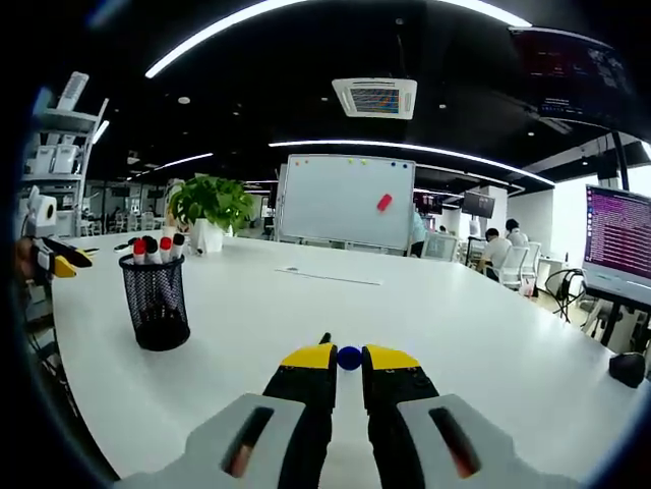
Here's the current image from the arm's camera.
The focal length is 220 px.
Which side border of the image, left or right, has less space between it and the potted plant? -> left
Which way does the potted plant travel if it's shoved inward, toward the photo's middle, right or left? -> right
